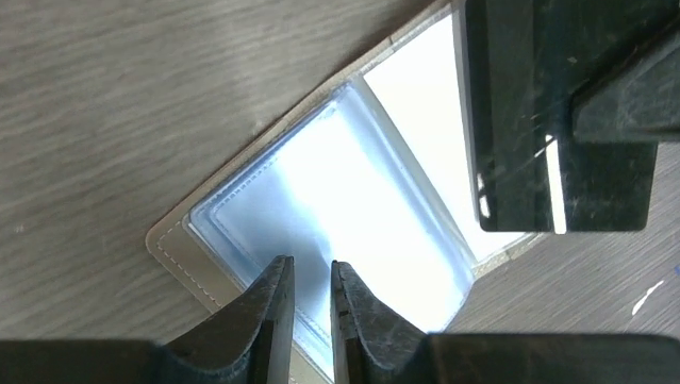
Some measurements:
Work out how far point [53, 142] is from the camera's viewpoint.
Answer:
12.0 cm.
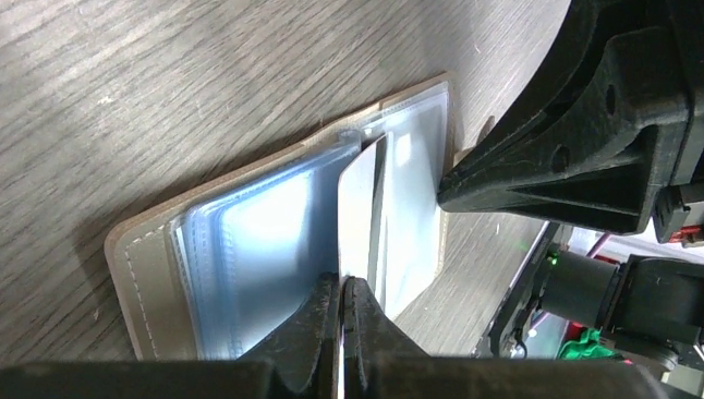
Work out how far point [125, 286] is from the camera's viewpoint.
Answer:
10.0 cm.
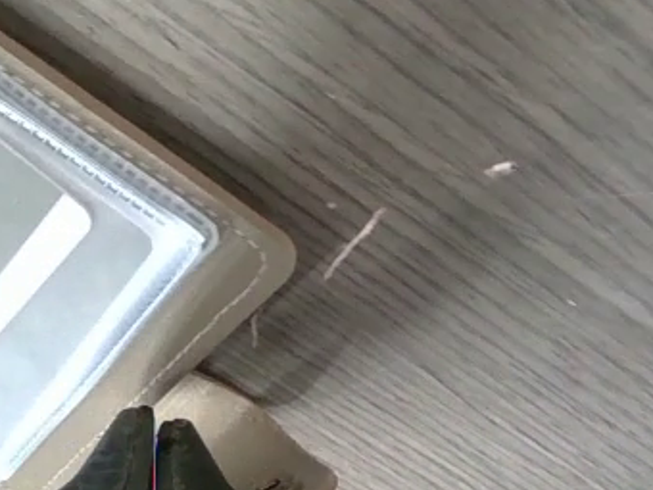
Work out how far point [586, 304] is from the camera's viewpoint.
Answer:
13.4 cm.
